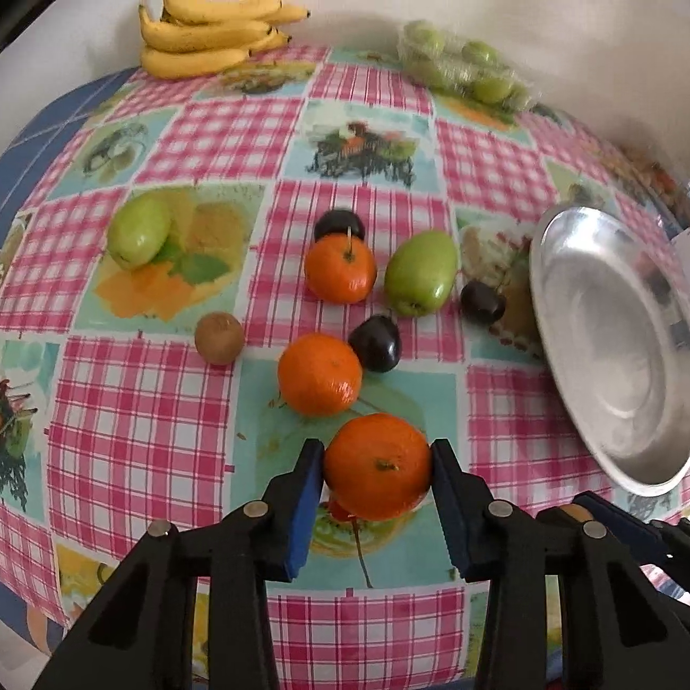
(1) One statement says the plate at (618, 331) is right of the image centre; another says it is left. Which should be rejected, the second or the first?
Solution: the second
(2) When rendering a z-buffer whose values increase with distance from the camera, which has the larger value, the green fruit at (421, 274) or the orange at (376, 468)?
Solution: the green fruit
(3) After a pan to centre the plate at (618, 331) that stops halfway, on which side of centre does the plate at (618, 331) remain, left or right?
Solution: right
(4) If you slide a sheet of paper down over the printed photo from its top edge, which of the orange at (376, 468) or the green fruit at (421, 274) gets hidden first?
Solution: the green fruit
